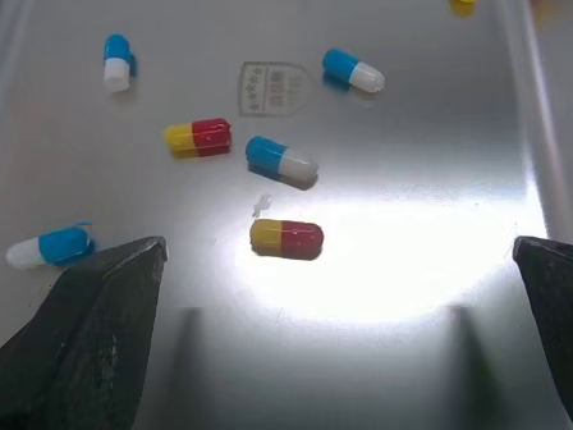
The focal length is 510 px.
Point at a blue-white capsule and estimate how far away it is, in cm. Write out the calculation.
Location: (59, 246)
Opposite edges: (7, 261), (88, 238)
Apparent size = √((88 − 7)² + (261 − 238)²) = 84 px
Real size ≈ 2.1 cm
Distance from the camera = focal length × real size ÷ apparent size = 510 × 2.1 ÷ 84 = 12.8 cm
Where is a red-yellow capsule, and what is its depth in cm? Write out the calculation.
Location: (207, 137)
Opposite edges: (167, 143), (230, 134)
Apparent size = √((230 − 167)² + (143 − 134)²) = 64 px
Real size ≈ 1.8 cm
Distance from the camera = focal length × real size ÷ apparent size = 510 × 1.8 ÷ 64 = 14.3 cm
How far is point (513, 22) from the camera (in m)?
0.158
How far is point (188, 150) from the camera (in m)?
0.145
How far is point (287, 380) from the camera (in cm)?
11.7
